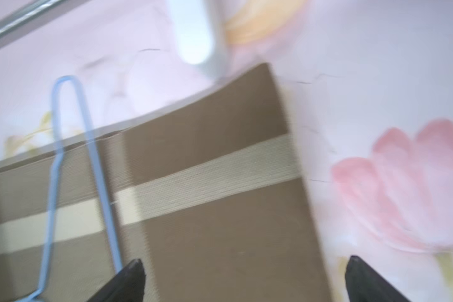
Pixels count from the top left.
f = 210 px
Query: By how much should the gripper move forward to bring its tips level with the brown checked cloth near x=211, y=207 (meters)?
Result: 0.086 m
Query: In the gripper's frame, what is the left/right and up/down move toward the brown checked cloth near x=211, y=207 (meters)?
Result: left: 0.030 m; down: 0.042 m
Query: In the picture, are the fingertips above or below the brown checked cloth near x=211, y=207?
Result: below
